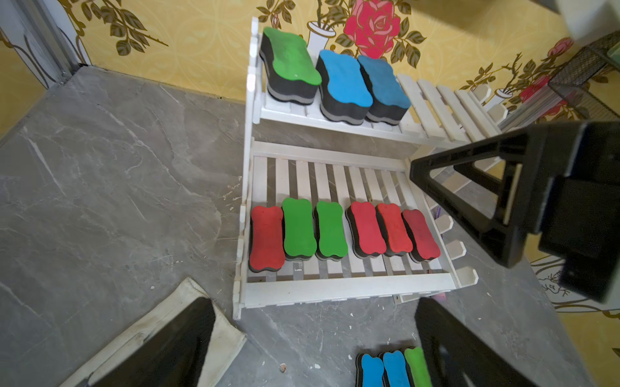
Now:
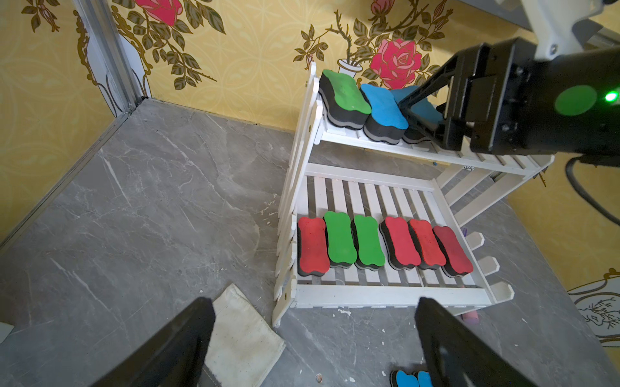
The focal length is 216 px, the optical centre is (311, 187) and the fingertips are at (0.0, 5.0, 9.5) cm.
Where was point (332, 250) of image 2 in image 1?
[288, 242]
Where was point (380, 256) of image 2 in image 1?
[343, 245]
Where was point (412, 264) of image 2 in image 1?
[377, 253]
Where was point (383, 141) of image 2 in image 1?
[343, 121]
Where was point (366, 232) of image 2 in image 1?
[328, 220]
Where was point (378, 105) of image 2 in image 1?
[338, 76]
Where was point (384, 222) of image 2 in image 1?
[350, 207]
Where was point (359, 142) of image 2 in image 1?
[307, 121]
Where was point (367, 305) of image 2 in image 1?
[327, 300]
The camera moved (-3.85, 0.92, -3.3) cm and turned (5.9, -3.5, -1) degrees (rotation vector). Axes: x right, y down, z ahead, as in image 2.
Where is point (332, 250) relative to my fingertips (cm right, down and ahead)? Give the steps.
Same point in image 1: (288, 242)
Lens distortion: small
Corrected for the turn = (288, 242) rotated by (-5.9, 3.5, 1) degrees = (300, 266)
Disparity in x = 300 - 332 = -32 px
Pixels from centre = 300 - 311 = -11 px
Depth = (focal length * move right - pixels from centre * move ahead) / disparity = (216 * (-3.85) - (-11) * (-3.3)) / (-32) = (-831.6 - 36.3) / (-32) = -867.9 / (-32) = 27.1 cm
Right of the camera ≈ 2.6 cm
Down from the camera ≈ 7.3 cm
From the fingertips = (right, down, depth) - fingertips = (2.6, 7.3, 27.1) - (0.0, 5.0, 9.5) = (2.6, 2.3, 17.6) cm
Is that point where the fingertips would close? no
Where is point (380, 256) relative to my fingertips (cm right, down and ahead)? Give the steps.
Same point in image 1: (343, 245)
Lens distortion: small
Corrected for the turn = (343, 245) rotated by (-5.9, 3.5, 1) degrees = (357, 271)
Disparity in x = 357 - 380 = -23 px
Pixels from centre = 357 - 311 = 46 px
Depth = (focal length * move right - pixels from centre * move ahead) / disparity = (216 * (-3.85) - 46 * (-3.3)) / (-23) = (-831.6 - (-151.8)) / (-23) = -679.8 / (-23) = 29.6 cm
Right of the camera ≈ 9.5 cm
Down from the camera ≈ 8.8 cm
From the fingertips = (right, down, depth) - fingertips = (9.5, 8.8, 29.6) - (0.0, 5.0, 9.5) = (9.5, 3.8, 20.1) cm
Is that point where the fingertips would close? no
